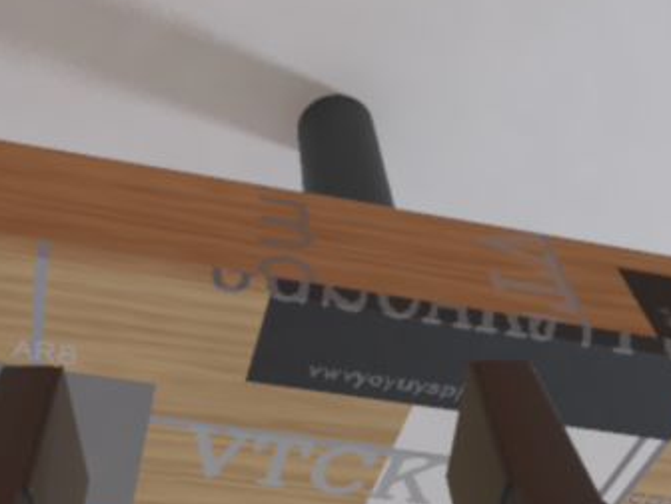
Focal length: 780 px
How far does the surface at (80, 217) sit from the surface at (658, 479) (millimeters)? Digits only.
122
How far away from the viewer does the surface at (658, 479) sit (millimeters)? Digits only.
163
Compute the depth of the surface at (204, 65) in camera coordinates. Answer in millimeters. Digits only.
847
depth of the surface at (260, 295)
Answer in millimeters. Digits only.
125
ok so the surface at (502, 267) and the surface at (80, 217), which one is further away from the camera in this shot
surface at (502, 267)
